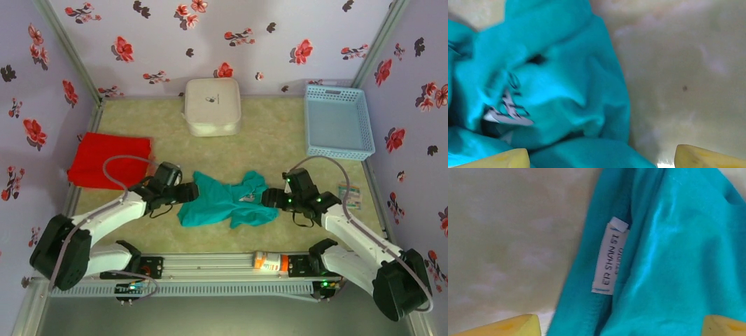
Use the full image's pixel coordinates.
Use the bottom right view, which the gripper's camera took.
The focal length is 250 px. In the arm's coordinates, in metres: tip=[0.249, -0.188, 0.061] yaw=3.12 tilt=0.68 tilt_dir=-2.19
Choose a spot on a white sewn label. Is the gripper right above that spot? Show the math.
White sewn label: pixel (609, 256)
Spot straight below the gripper: (586, 290)
Offset right in the image ≈ 0.014 m
Offset up in the image ≈ 0.019 m
Image right, in the arm's axes = (cos(yaw), sin(yaw)) = (cos(3.12), sin(3.12)) = (-1.000, 0.022)
Image up, in the arm's axes = (-sin(yaw), cos(yaw)) = (-0.022, -1.000)
Move = offset right × image right + offset up × image up = 0.014 × (-1.000, 0.022) + 0.019 × (-0.022, -1.000) = (-0.014, -0.019) m
New position = tip + move = (0.249, -0.188) + (-0.014, -0.019) = (0.235, -0.207) m
Distance to move = √((-0.014)² + (-0.019)²) = 0.024 m
Lined up (within 0.02 m)? 0.024 ≥ 0.02, so no
